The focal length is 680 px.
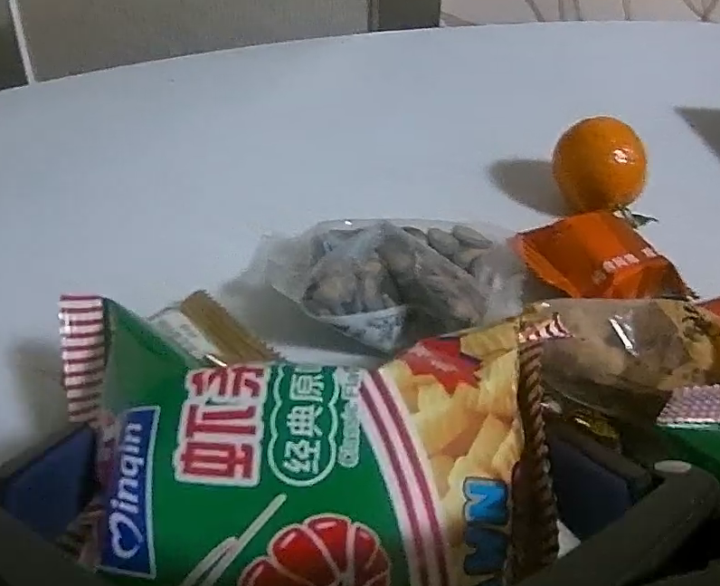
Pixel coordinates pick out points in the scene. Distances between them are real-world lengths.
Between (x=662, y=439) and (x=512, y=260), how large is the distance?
0.355ft

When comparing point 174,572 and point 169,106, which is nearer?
point 174,572

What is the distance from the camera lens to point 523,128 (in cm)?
35.1

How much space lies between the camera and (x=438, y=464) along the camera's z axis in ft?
0.384

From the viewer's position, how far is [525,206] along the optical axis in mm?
300

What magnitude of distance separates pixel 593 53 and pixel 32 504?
1.469ft

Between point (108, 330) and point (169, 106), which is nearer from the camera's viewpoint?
point (108, 330)

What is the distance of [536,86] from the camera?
389 mm

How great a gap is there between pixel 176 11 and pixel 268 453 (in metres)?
0.444

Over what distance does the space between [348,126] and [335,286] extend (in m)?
0.158

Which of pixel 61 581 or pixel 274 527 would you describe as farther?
pixel 274 527

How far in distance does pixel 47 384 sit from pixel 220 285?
0.251 feet

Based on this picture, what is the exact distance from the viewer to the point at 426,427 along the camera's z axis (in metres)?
0.121

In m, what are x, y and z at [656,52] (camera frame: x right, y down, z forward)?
(0.224, -0.177, 0.448)

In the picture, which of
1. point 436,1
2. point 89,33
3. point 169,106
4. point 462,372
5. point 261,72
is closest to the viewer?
point 462,372

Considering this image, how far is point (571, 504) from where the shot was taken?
0.367 feet

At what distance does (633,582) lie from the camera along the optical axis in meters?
0.069

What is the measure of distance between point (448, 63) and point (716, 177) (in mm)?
180

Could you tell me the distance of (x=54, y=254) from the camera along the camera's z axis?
268 millimetres

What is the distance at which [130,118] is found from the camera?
0.355 m

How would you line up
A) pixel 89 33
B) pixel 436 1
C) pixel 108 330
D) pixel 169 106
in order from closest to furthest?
pixel 108 330, pixel 169 106, pixel 89 33, pixel 436 1

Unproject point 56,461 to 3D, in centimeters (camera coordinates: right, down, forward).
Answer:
(-5.5, 3.1, 11.2)

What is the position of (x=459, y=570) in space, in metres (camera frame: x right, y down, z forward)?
(0.017, 0.047, 0.107)
